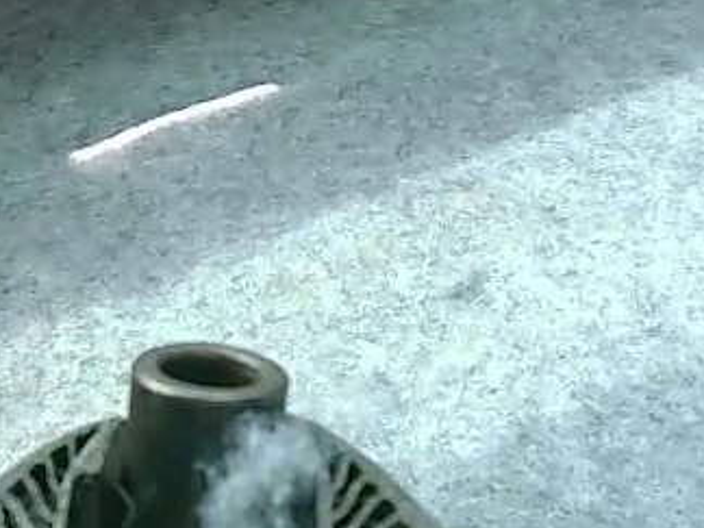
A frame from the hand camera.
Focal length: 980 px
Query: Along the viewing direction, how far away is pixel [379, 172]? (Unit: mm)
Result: 331 millimeters
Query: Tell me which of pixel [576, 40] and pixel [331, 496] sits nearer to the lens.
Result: Pixel [331, 496]
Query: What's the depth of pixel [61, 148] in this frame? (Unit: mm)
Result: 342 millimeters
